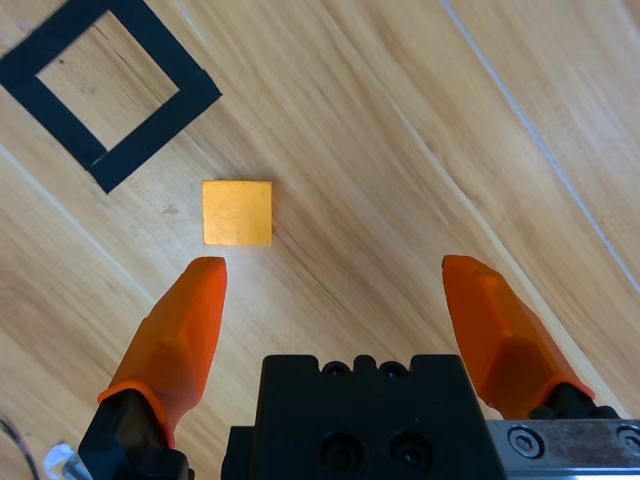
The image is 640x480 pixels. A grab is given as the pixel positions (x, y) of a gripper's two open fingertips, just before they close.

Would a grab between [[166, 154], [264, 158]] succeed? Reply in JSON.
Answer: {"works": false, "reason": "misses"}

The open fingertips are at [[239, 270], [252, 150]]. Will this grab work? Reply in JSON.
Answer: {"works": true}

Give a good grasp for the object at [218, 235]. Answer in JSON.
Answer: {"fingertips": [[194, 212], [288, 211]]}

